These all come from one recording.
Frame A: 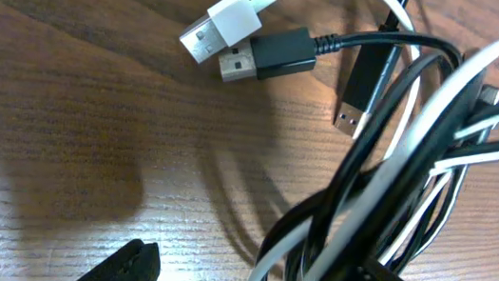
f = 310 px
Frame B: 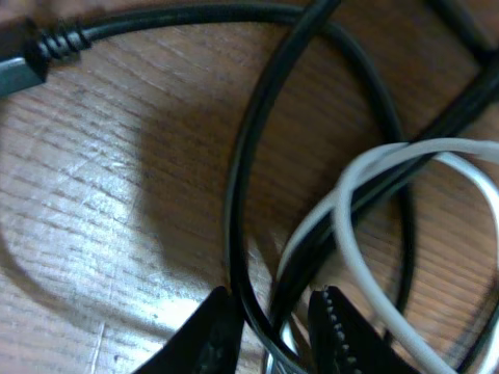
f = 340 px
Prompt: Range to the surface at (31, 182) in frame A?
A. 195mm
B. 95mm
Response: B.

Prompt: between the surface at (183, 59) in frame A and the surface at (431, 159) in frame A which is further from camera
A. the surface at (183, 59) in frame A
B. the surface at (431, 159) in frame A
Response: A.

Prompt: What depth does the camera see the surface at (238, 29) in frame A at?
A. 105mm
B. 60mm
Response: A.

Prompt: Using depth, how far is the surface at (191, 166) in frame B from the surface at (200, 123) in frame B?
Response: 11mm.

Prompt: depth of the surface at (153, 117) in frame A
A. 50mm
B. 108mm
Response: B.

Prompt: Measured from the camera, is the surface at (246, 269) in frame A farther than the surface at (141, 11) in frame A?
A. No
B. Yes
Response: B.

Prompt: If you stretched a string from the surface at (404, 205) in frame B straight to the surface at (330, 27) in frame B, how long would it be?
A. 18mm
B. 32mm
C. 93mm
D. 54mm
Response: D.

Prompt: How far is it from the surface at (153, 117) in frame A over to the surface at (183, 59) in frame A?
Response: 23mm.

